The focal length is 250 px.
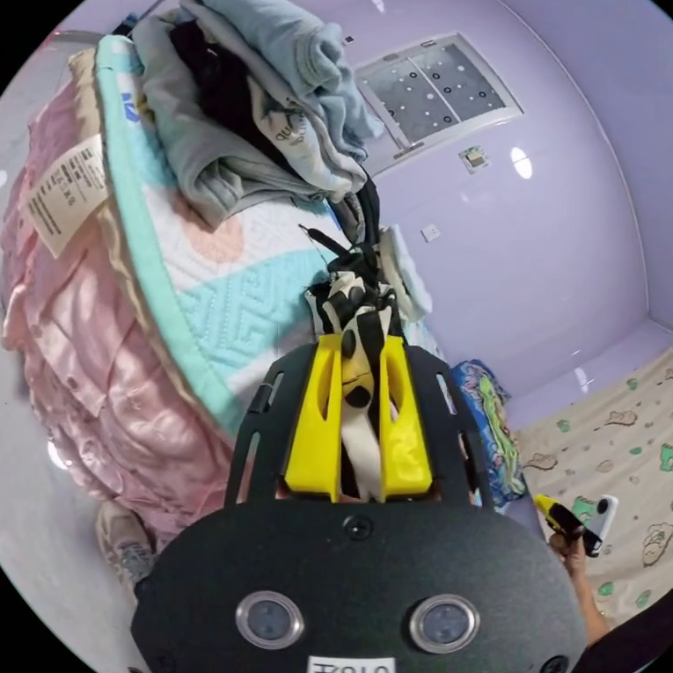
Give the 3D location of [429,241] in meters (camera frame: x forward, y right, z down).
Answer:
(2.338, 0.954, -0.994)

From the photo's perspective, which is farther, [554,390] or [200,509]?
[554,390]

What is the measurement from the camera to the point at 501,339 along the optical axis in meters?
2.52

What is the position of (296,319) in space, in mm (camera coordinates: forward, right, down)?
(337, -56, -23)

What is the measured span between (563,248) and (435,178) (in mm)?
1705

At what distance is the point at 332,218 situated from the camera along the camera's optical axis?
76.1 cm

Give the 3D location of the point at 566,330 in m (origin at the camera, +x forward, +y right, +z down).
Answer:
(2.252, 2.892, -0.078)

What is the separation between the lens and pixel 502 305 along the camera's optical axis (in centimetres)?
238.3

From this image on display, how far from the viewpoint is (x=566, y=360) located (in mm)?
2361

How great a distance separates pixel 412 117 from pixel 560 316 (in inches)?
113.83

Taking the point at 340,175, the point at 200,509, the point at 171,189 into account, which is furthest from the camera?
the point at 340,175

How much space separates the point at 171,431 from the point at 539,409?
337.3 cm

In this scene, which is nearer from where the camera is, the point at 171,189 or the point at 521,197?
the point at 171,189

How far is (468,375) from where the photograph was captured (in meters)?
2.41

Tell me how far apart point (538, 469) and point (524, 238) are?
2425mm

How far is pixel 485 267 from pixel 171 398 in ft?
9.29

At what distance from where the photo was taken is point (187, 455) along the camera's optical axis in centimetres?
24.2

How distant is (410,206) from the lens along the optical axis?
7.388 feet

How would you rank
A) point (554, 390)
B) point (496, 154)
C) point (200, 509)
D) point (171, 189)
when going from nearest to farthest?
point (171, 189) → point (200, 509) → point (496, 154) → point (554, 390)

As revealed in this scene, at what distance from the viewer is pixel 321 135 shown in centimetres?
28.6

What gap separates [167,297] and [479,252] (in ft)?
9.12

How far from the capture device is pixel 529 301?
2281 mm
